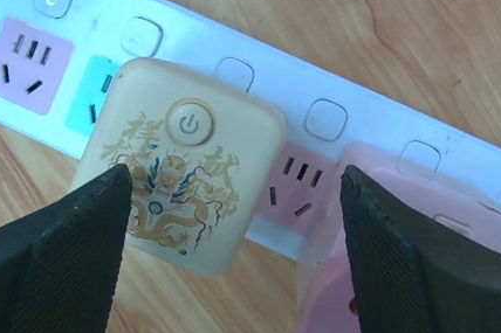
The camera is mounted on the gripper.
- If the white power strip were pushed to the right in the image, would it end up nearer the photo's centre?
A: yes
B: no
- A
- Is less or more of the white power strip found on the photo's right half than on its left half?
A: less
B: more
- A
